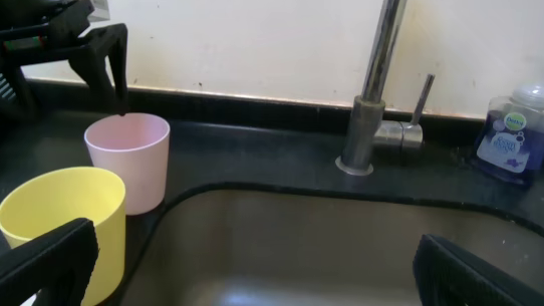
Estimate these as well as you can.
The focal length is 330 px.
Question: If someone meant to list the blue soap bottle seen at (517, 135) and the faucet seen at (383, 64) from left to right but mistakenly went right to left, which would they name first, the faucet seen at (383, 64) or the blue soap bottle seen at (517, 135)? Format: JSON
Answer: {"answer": "the blue soap bottle"}

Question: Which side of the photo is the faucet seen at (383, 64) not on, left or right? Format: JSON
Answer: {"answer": "left"}

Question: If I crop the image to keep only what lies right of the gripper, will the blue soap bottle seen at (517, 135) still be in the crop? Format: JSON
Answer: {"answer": "yes"}

